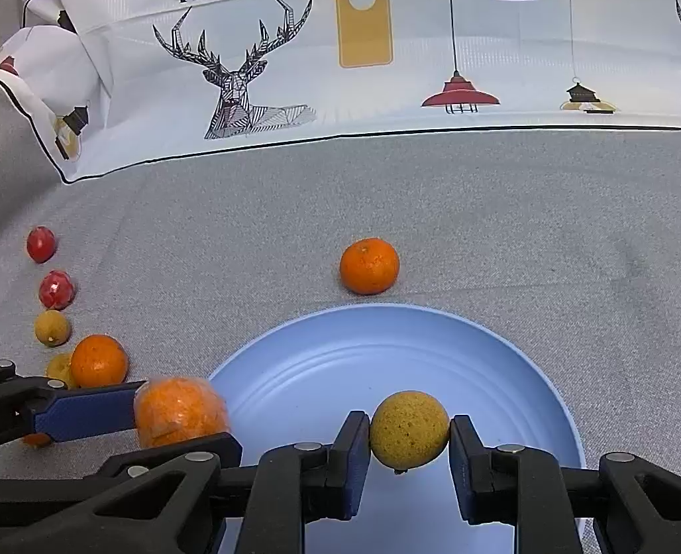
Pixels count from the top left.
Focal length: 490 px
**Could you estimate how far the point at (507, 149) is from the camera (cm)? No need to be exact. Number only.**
42

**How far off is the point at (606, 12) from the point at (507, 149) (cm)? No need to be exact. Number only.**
24

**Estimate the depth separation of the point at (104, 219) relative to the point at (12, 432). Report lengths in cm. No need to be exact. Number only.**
29

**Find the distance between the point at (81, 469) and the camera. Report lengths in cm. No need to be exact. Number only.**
25

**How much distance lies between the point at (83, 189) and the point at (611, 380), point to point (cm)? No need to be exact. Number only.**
53

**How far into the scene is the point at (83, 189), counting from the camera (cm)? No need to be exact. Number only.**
50

